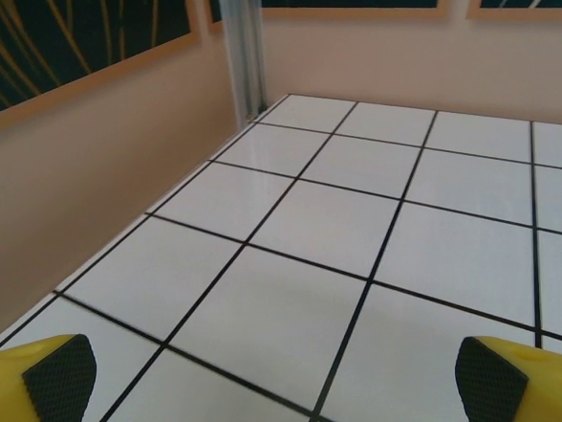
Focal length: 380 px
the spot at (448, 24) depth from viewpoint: 0.42 m.
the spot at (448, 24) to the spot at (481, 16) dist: 0.03 m.
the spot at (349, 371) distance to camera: 0.21 m.
